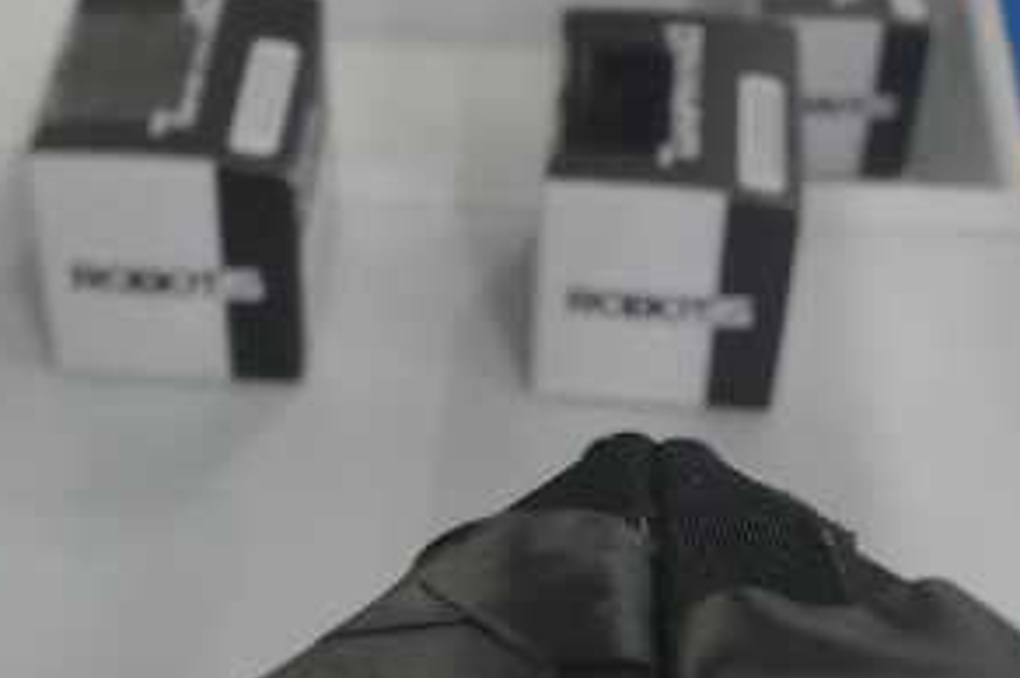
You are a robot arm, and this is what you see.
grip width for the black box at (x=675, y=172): 0.05 meters.
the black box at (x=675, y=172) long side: 0.08 meters.
